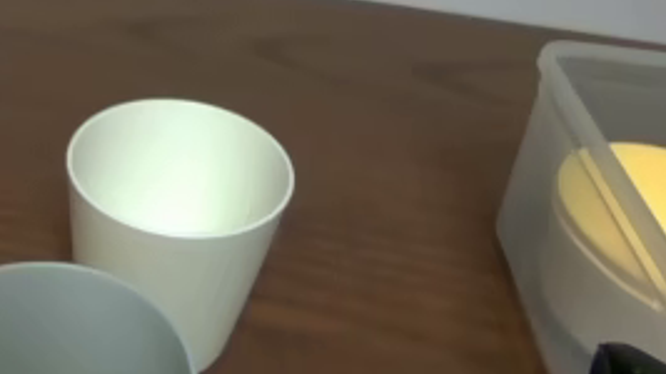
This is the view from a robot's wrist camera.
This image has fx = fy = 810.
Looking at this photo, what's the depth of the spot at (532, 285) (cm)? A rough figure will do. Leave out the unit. 38
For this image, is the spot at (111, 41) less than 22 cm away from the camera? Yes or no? No.
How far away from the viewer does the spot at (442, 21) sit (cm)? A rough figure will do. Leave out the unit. 62
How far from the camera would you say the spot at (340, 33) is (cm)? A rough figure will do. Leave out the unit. 57
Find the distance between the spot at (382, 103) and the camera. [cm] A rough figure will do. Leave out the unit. 50
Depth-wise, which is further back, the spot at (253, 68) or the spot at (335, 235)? spot at (253, 68)
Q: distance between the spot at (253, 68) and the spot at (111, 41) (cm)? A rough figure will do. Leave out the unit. 9
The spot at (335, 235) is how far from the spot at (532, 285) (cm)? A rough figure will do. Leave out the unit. 9
